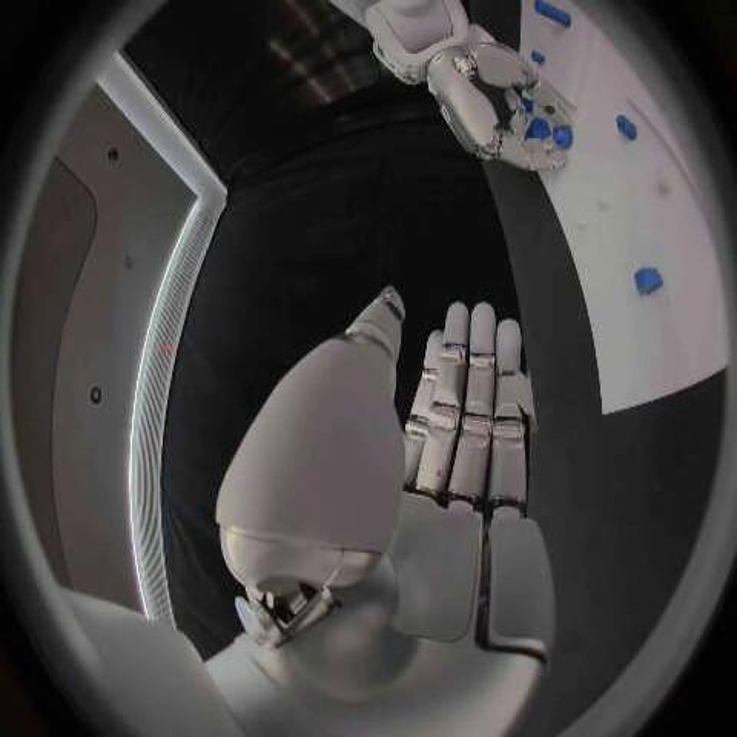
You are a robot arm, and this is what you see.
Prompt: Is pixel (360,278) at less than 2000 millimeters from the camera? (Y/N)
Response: Y

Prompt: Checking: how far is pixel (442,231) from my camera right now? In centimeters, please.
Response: It's 68.9 centimeters away.

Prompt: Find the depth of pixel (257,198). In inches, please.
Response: Close to 42.3 inches.

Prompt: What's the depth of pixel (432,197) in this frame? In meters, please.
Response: Around 0.741 meters.

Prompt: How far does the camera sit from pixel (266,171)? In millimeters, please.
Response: 1142 millimeters from the camera.

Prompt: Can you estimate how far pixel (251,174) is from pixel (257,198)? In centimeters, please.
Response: Around 28.5 centimeters.

